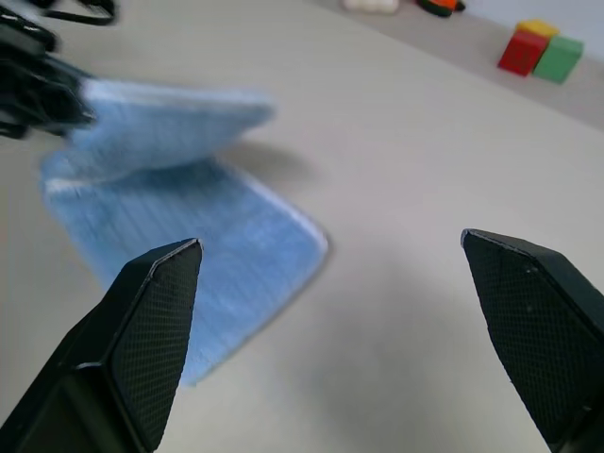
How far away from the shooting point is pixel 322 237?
26.3 cm

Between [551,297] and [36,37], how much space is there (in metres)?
0.23

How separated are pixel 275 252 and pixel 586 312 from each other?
19.6cm

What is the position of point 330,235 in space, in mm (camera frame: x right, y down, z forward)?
(24, 7, 269)

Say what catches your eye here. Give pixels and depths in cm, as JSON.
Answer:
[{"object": "towel", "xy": [218, 245], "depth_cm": 24.9}]

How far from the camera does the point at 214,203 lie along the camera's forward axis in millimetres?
273

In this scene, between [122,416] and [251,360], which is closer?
[122,416]

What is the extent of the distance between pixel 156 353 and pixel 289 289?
0.531 ft

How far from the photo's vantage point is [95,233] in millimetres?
252

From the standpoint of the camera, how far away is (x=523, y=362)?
75 mm

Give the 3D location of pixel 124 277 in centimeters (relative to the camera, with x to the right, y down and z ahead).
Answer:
(-3.3, 1.0, 7.2)

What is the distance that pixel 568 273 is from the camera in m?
0.07

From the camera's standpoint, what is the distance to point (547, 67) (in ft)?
1.51

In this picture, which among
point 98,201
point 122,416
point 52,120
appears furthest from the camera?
point 98,201

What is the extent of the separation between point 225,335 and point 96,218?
128mm

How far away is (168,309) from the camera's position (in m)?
0.08

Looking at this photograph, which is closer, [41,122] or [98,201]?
[41,122]

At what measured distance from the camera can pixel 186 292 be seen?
89 millimetres
